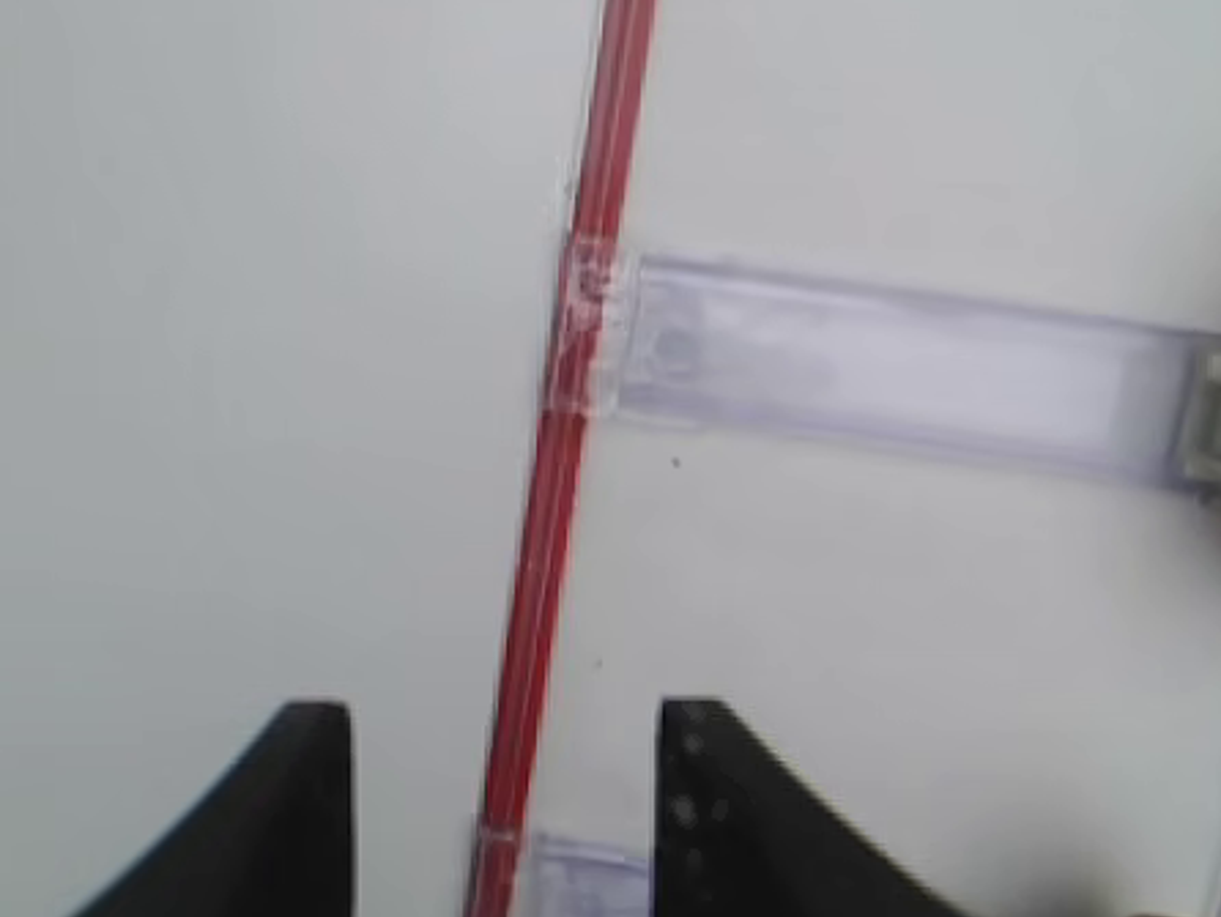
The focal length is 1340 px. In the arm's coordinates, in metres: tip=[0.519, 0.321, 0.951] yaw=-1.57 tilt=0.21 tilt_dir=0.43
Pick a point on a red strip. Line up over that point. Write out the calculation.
Red strip: pixel (551, 578)
Spot straight below the gripper: (564, 463)
Offset right in the image: about -0.003 m
Offset up in the image: about -0.027 m
Image right, in the arm's axes = (cos(yaw), sin(yaw)) = (cos(-1.57), sin(-1.57)) = (0.001, -1.000)
Image up, in the arm's axes = (-sin(yaw), cos(yaw)) = (1.000, 0.001)
Move = offset right * image right + offset up * image up = -0.003 * (0.001, -1.000) + (-0.027) * (1.000, 0.001) = (-0.027, 0.003) m
New position = tip + move = (0.519, 0.321) + (-0.027, 0.003) = (0.492, 0.324) m
Length of the move = sqrt((-0.027)^2 + 0.003^2) = 0.027 m
Lined up before moving (within 0.02 m)? 0.027 >= 0.02, so no
